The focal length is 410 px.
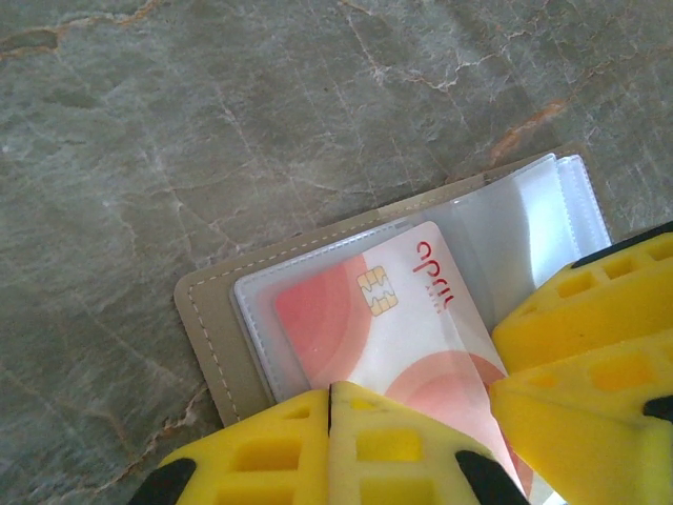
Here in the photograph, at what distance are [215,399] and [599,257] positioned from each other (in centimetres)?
11.6

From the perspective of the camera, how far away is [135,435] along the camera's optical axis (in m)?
0.085

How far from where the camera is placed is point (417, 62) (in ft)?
0.443

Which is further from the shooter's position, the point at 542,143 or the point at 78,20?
the point at 542,143

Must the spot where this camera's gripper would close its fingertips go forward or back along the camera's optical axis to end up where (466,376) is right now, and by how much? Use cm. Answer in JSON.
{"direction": "forward", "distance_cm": 2.1}

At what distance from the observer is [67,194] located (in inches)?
3.38

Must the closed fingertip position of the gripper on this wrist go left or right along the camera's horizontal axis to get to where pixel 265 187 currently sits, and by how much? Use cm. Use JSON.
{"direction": "left", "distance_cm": 1.8}

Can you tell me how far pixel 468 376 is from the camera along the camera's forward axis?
11.5 cm

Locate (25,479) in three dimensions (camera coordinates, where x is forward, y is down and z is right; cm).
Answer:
(7.7, 4.2, -5.7)

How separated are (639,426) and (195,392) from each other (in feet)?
0.278

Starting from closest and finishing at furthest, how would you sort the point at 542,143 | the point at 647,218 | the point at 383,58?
the point at 383,58, the point at 542,143, the point at 647,218

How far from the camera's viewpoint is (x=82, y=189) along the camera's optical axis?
0.286 feet

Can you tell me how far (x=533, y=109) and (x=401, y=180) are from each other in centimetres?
7.4

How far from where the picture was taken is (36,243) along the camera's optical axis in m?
0.082

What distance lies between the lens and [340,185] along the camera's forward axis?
0.379ft

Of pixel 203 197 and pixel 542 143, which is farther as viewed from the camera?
pixel 542 143

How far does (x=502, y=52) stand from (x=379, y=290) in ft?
0.361

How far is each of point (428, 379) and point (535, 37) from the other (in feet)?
0.475

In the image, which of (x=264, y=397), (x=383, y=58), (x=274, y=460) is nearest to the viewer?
(x=274, y=460)

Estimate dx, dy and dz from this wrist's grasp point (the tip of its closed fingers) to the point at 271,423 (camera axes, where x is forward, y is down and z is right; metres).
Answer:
(-0.020, -0.004, -0.012)

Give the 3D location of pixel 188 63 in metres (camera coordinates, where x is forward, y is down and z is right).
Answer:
(0.101, -0.047, -0.035)

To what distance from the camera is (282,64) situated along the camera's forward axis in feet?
0.369

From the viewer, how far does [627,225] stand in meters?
0.176

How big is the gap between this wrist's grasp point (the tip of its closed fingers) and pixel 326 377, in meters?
0.008

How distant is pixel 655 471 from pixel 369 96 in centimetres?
10.9

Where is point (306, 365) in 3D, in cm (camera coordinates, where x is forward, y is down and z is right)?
(9.9, 2.7, -0.6)

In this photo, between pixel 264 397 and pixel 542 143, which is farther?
pixel 542 143
